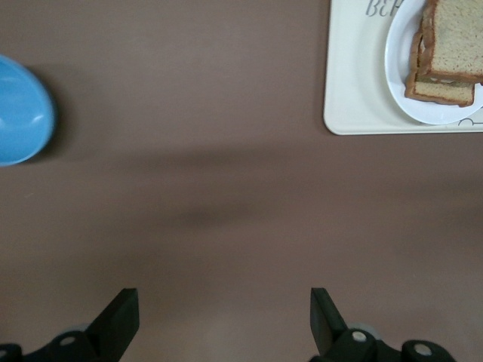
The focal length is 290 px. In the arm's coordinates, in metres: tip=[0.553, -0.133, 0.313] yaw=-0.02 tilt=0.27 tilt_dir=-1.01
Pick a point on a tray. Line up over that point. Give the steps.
Tray: pixel (361, 107)
Going straight down, the gripper lands at: (206, 162)
Offset right in the picture ≈ 0.256 m
Offset up in the picture ≈ 0.079 m
Picture right, in the arm's axes = (cos(yaw), sin(yaw)) = (cos(-0.02), sin(-0.02)) = (1.000, -0.020)
Picture up, in the arm's axes = (-sin(yaw), cos(yaw)) = (0.020, 1.000)
Move = offset right × picture right + offset up × picture up = 0.256 × (1.000, -0.020) + 0.079 × (0.020, 1.000) = (0.258, 0.074) m
Goal = tip + move = (0.553, -0.133) + (0.258, 0.074) = (0.811, -0.059) m
Length of the move = √(0.258² + 0.074²) = 0.268 m
Lined up already (within 0.02 m)? 0.268 ≥ 0.02, so no
